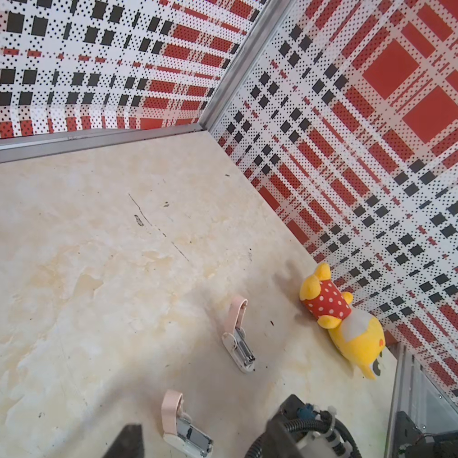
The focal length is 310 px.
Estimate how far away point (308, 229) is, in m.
0.80
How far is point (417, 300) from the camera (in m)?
0.72
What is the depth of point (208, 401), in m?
0.40
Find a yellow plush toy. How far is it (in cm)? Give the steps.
Location: (356, 333)
Edge pixels: (330, 336), (360, 309)
Span in the image = √((360 − 330)² + (336 − 309)²) = 40 px
Physical span ≈ 7.5 cm
Distance = focal length × physical span / span in the image = 310 × 7.5 / 40 = 58.1 cm
